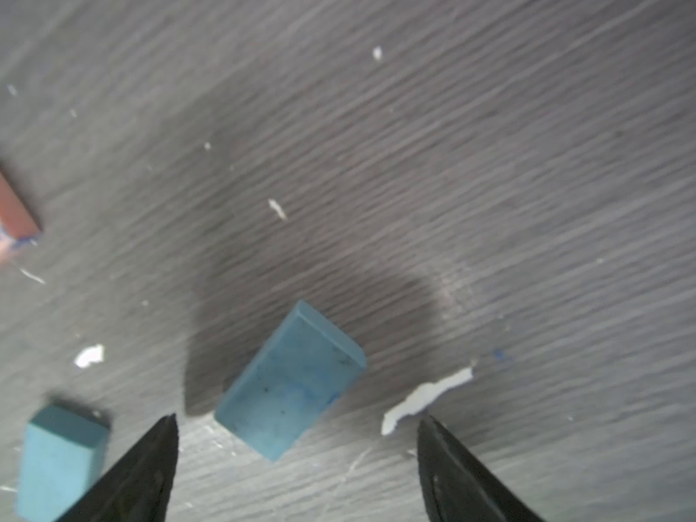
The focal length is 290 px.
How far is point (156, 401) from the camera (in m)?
0.10
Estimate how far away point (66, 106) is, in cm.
7.9
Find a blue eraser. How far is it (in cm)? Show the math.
Pixel: (309, 363)
Edges: (255, 356), (323, 410)
Apparent size = √((323 − 255)² + (410 − 356)²) = 87 px
Real size ≈ 2.5 cm
Depth = focal length × real size ÷ apparent size = 290 × 2.5 ÷ 87 = 8.3 cm
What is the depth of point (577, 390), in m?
0.08
